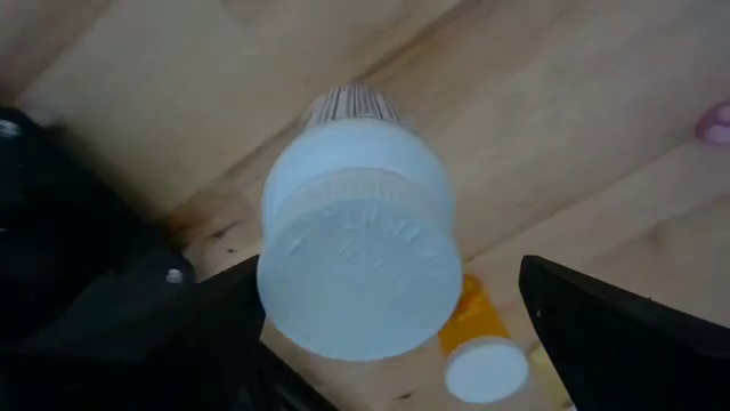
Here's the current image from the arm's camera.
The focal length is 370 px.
- the big white bottle @ x=359, y=256 horizontal side vs hand: left
- Gripper-view vertical move to the big white bottle @ x=359, y=256: up
